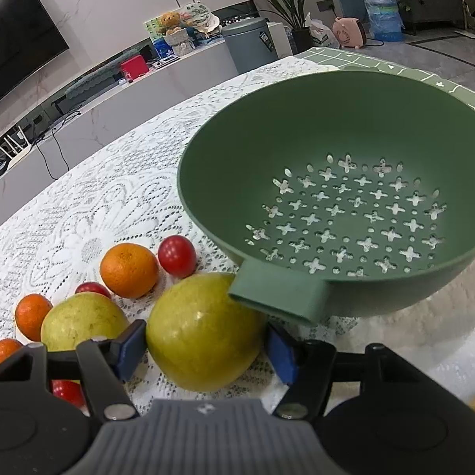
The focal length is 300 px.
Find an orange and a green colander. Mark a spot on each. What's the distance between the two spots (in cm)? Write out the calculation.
Orange: at (129, 268), depth ~ 21.2 cm
Green colander: at (349, 192), depth ~ 21.6 cm
Difference across the image ~ 18.3 cm
Depth difference = 21.6 - 21.2 = 0.4 cm
Total distance = sqrt(difference across the image**2 + depth difference**2) = sqrt(18.3**2 + 0.4**2) = 18.3 cm
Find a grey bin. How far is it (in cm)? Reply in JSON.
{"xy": [249, 41], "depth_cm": 119.6}
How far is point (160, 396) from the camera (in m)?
0.174
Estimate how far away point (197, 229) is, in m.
0.259
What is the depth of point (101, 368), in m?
0.074
